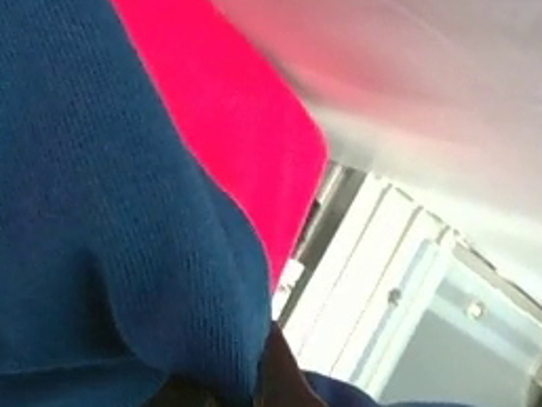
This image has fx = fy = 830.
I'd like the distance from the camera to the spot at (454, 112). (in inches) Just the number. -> 9.5
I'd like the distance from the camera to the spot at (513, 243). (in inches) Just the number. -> 15.1
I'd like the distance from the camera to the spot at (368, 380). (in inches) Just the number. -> 16.8
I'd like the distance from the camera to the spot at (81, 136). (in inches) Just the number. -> 4.8
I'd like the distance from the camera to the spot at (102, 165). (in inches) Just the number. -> 4.8
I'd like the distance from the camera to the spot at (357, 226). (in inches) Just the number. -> 15.3
